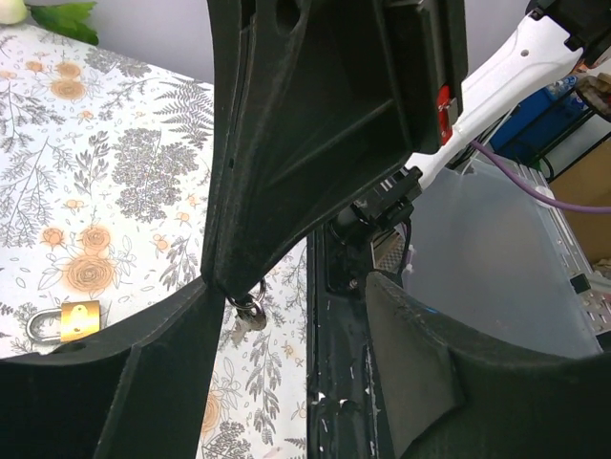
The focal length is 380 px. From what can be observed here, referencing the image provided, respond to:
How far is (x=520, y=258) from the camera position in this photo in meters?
0.65

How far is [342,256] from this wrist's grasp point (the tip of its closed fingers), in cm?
35.4

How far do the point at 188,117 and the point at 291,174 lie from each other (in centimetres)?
48.5

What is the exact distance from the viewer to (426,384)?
0.254ft

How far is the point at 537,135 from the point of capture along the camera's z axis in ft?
7.33

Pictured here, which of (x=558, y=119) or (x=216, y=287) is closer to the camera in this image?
(x=216, y=287)

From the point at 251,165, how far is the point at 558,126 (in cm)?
265.5

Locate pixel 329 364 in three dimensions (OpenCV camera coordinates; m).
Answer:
(0.035, 0.146, 0.414)

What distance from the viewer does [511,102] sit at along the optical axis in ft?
1.23

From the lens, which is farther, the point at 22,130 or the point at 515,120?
the point at 515,120

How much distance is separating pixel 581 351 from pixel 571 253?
0.23 metres

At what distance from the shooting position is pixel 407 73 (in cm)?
11.3

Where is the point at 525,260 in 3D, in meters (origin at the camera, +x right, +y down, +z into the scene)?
(0.402, 0.049, 0.655)

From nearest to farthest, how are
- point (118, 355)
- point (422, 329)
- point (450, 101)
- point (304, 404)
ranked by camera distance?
point (118, 355)
point (422, 329)
point (450, 101)
point (304, 404)

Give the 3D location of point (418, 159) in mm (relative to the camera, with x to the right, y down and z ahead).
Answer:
(129, -79, 399)

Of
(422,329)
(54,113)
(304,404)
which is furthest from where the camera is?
(54,113)

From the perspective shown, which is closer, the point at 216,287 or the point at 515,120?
the point at 216,287

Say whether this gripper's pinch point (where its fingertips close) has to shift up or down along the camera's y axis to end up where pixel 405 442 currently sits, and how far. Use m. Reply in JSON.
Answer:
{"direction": "down", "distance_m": 0.034}

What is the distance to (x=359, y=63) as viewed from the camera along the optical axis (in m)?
0.11

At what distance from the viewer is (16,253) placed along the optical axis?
35.8 cm

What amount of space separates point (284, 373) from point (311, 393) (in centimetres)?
3.6

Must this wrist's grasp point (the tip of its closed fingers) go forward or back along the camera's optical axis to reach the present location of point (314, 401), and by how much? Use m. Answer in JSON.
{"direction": "forward", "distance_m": 0.236}

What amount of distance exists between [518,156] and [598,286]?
6.517 ft

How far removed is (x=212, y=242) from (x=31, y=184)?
39.3 cm

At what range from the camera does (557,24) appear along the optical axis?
1.161ft

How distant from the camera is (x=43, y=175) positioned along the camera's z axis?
1.357ft

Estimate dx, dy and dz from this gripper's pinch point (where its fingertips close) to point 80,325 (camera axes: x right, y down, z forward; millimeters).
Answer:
(-194, 65, 183)
